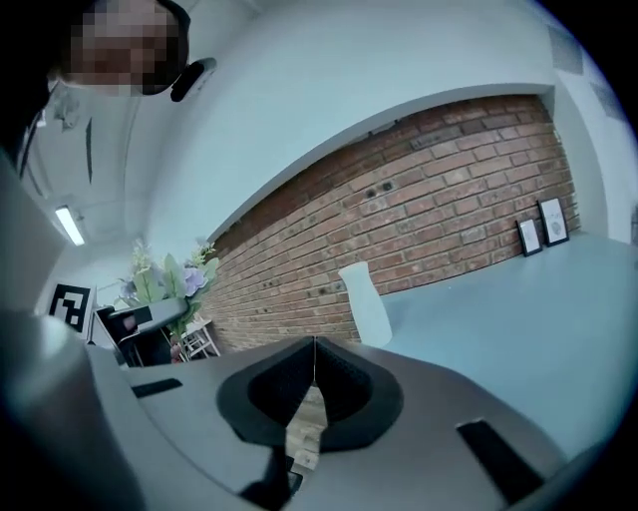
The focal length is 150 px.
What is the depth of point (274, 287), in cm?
93.0
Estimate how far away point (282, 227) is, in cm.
78.8
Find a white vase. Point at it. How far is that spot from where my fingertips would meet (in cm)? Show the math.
Where the fingertips would meet: at (307, 334), depth ≈ 10.7 cm
White vase: at (366, 299), depth ≈ 36.6 cm
Ahead = object depth − fingertip depth = 36.6 − 10.7 = 25.9 cm
Right of the fingertips ≈ 13.3 cm
Down from the fingertips ≈ 3.9 cm
Total distance = √(ahead² + right² + down²) = √(25.9² + 13.3² + 3.9²) = 29.4 cm
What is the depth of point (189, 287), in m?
0.181
